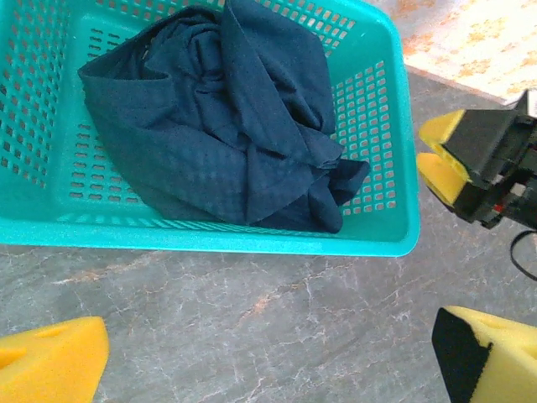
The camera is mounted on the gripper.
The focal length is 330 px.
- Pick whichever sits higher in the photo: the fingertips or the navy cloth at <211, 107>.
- In the photo, the navy cloth at <211, 107> appears higher than the fingertips.
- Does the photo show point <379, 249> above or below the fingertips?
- Point <379, 249> appears above the fingertips in the photo.
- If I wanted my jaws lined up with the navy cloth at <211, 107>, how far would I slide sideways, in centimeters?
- Approximately 5.2 centimeters to the left.
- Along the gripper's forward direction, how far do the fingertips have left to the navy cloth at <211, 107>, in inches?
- 9.3 inches.
